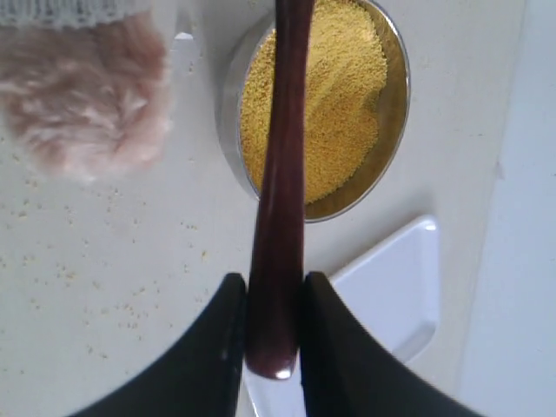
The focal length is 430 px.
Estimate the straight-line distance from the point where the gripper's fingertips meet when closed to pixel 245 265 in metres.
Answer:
0.23

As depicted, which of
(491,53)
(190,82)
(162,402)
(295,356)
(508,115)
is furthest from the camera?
(508,115)

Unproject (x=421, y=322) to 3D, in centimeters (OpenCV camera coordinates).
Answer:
(18.1, 16.5, 53.5)

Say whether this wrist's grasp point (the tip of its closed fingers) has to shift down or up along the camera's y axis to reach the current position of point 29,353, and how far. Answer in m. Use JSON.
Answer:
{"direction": "down", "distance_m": 0.067}

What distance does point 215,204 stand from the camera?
308 millimetres

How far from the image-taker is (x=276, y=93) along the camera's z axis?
11.4cm

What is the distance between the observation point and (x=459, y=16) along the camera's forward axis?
0.41m

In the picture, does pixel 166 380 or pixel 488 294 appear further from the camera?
pixel 488 294

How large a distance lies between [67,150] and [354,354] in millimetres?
87

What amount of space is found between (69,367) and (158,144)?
22.1cm

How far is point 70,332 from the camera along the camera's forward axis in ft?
0.90

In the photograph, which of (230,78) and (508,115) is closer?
(230,78)

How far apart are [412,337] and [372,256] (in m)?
0.17

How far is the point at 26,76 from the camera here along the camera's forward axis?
10.7 centimetres

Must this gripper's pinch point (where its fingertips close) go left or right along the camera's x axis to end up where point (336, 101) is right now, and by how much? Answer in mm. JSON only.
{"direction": "right", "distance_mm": 43}

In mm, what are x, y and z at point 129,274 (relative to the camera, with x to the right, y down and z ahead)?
(-97, 56, 286)

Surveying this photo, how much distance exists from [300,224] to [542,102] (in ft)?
1.52

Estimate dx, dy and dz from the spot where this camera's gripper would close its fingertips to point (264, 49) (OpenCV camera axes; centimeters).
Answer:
(-0.6, -10.9, 11.5)

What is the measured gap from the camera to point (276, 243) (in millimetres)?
106

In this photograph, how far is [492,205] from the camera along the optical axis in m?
0.55

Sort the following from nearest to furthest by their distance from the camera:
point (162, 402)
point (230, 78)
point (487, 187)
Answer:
point (162, 402) < point (230, 78) < point (487, 187)

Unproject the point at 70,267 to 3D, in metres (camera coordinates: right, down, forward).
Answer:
(-0.124, 0.047, 0.261)

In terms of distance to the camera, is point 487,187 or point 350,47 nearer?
point 350,47

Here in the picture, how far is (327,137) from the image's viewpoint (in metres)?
0.30

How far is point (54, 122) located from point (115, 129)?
1.5 centimetres

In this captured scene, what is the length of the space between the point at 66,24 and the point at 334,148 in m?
0.21

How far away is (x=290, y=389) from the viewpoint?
422mm
